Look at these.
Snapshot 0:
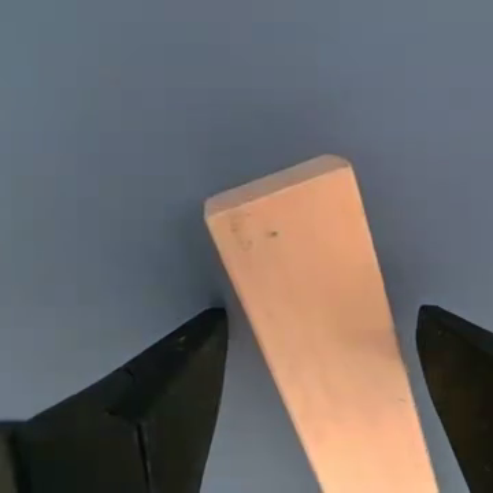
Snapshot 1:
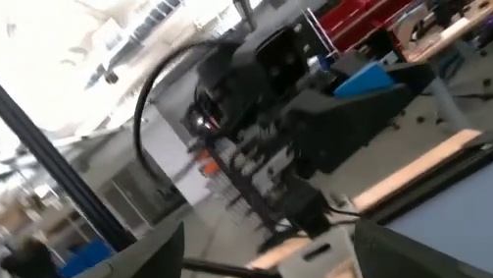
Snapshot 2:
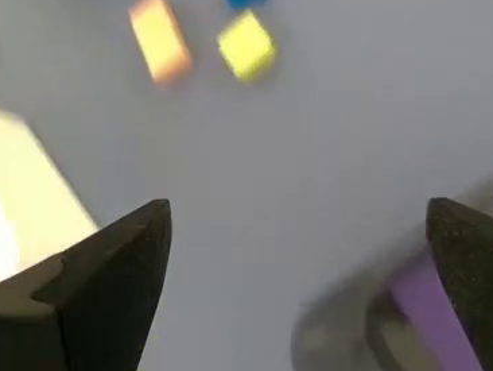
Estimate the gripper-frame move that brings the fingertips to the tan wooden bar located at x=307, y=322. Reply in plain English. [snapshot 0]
To get to the tan wooden bar located at x=307, y=322: 0.004 metres left, 0.014 metres up and 0.023 metres back.

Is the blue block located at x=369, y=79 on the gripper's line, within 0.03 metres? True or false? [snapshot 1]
False

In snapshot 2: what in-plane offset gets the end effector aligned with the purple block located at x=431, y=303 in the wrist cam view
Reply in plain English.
Needs 0.074 metres right and 0.091 metres down to point at the purple block located at x=431, y=303.

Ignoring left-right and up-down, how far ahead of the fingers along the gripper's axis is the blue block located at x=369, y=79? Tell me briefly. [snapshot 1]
Around 0.116 metres to go.

